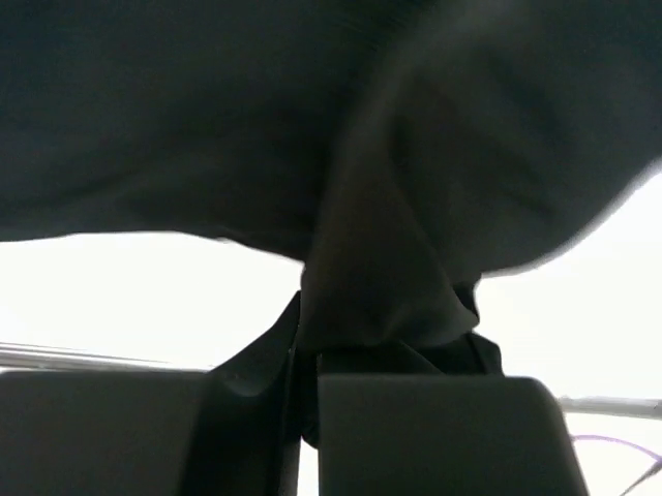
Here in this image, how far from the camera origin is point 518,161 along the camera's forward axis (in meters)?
0.25

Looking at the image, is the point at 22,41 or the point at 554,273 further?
the point at 554,273

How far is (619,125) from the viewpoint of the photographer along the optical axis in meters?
0.24

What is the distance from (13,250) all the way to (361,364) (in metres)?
0.34

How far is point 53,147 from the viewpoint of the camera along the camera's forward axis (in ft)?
0.81

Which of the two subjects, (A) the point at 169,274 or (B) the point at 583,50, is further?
(A) the point at 169,274

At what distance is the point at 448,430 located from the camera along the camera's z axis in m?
0.03

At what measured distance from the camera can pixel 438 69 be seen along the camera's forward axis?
21.7 cm

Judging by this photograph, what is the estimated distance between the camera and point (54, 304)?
336mm

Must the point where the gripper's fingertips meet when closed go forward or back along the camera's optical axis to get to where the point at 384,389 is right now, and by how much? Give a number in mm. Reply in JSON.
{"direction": "back", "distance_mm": 117}

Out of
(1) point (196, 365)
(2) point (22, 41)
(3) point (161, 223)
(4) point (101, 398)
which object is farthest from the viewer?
(1) point (196, 365)

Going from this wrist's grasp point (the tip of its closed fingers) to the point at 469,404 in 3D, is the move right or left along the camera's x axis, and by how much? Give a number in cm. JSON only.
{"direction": "right", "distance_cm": 1.7}

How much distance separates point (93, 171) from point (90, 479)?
10.79 inches

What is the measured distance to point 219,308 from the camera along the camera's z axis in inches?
13.79

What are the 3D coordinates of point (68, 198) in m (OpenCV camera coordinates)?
(-0.176, -0.037, 0.269)

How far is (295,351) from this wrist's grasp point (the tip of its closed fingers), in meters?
0.06

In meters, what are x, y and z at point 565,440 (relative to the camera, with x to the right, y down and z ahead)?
(0.018, 0.014, 0.031)

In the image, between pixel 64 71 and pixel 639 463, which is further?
pixel 639 463

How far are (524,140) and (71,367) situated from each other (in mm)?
421

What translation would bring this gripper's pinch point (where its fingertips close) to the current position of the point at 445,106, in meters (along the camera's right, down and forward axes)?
(0.070, -0.099, 0.077)

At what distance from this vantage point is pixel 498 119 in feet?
0.77

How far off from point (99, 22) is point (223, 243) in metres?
0.16

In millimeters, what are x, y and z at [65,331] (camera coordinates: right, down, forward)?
(-234, 68, 353)

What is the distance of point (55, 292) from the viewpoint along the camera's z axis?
0.33 meters

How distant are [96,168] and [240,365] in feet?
0.76

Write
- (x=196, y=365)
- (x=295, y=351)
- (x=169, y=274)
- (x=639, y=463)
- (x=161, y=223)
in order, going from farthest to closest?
1. (x=639, y=463)
2. (x=196, y=365)
3. (x=169, y=274)
4. (x=161, y=223)
5. (x=295, y=351)

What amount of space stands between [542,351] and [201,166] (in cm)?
37.1
